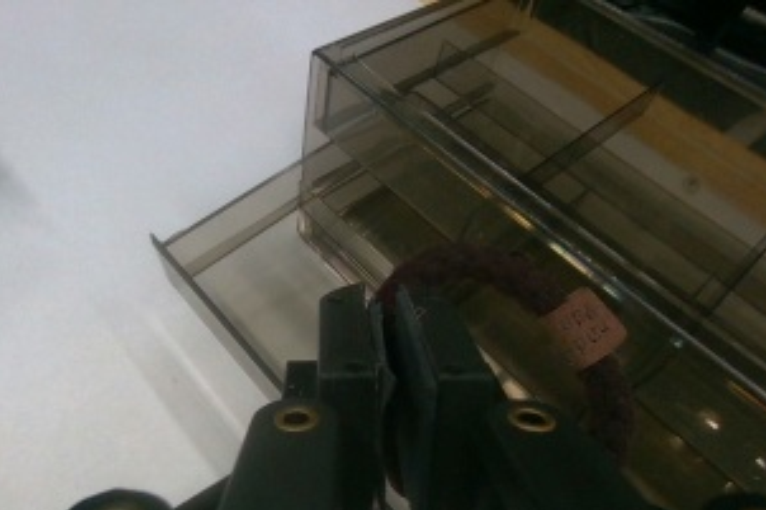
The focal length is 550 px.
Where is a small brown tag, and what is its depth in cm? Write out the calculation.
Location: (582, 323)
Edges: (562, 304), (606, 354)
Apparent span = sqrt((606 - 562)^2 + (354 - 304)^2) = 67 px
Actual span: about 1.1 cm
Distance from the camera = focal length * actual span / apparent span = 550 * 1.1 / 67 = 9.0 cm
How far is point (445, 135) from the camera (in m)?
0.180
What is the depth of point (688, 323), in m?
0.145
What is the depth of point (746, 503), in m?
0.058
